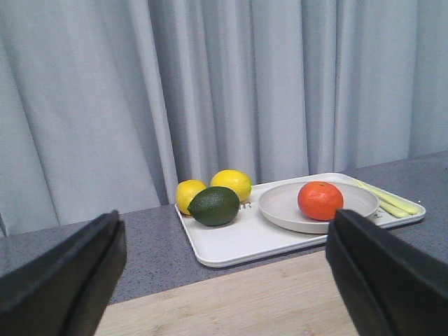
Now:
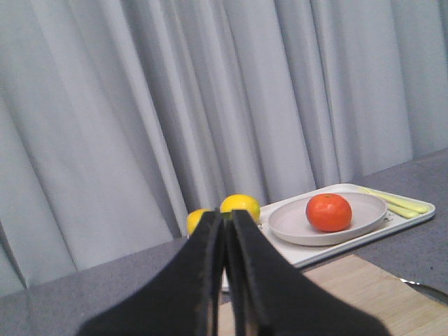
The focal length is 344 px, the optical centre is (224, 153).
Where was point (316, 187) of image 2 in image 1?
[309, 173]
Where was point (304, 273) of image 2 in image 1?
[288, 260]
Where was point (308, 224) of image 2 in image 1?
[298, 209]
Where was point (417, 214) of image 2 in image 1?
[407, 215]
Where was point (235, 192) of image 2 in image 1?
[229, 167]
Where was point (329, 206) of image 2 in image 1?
[322, 194]
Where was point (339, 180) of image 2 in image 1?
[333, 169]
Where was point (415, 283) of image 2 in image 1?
hidden
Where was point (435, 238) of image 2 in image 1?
[422, 241]
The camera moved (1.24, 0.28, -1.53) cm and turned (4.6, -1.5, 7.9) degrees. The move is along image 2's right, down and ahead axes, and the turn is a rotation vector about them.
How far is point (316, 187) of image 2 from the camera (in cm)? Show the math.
Match in image 1: (309, 173)
Lens distortion: small
Corrected for the turn = (309, 173) rotated by (-4.6, 1.5, -7.9) degrees = (323, 188)
Parallax in x = 323 - 316 = 7 px, too small to triangulate
Depth ≈ 82.8 cm
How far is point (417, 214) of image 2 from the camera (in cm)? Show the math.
Match in image 1: (407, 215)
Lens distortion: small
Corrected for the turn = (407, 215) rotated by (-4.6, 1.5, -7.9) degrees = (431, 218)
Parallax in x = 431 - 417 = 14 px
Pixels from centre = 431 - 224 = 207 px
Depth = (focal length × move right - pixels from centre × move ahead) / parallax = (344 × 1.24 - 207 × (-1.53)) / 14 = (426.56 - (-316.71)) / 14 = 743.27 / 14 = 53.1 cm
